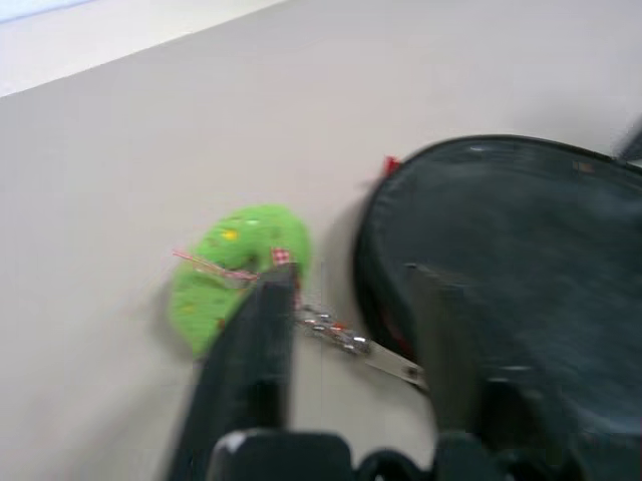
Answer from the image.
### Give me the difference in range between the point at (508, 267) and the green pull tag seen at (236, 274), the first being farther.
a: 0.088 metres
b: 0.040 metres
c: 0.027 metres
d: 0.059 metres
c

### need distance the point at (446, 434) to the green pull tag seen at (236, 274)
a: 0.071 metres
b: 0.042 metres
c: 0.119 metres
c

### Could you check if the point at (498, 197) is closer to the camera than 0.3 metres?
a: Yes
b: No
a

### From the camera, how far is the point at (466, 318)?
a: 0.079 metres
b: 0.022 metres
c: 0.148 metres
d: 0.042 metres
a

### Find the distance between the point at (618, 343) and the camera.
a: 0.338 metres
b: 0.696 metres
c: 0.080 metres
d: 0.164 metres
d

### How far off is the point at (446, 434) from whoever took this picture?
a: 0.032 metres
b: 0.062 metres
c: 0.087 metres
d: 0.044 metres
b

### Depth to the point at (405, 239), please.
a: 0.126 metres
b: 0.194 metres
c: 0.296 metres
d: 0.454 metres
b

